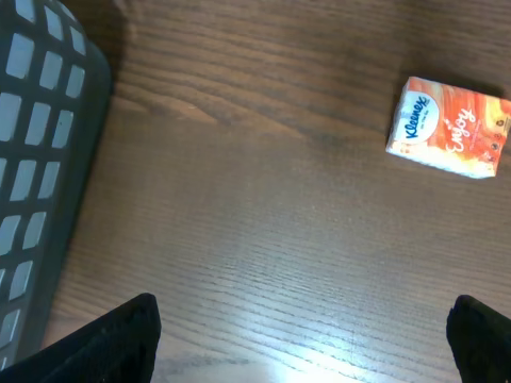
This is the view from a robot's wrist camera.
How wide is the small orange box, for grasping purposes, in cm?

7.3 cm

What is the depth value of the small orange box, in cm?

23.0 cm

